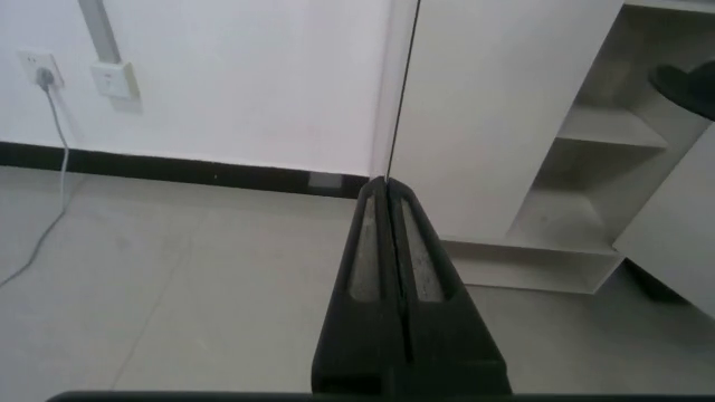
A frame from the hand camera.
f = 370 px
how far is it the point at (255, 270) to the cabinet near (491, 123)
22.5 in
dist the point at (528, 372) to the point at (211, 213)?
31.5 in
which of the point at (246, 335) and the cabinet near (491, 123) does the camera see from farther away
the point at (246, 335)
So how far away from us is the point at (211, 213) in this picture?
36.2 in
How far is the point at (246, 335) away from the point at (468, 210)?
19.4 in
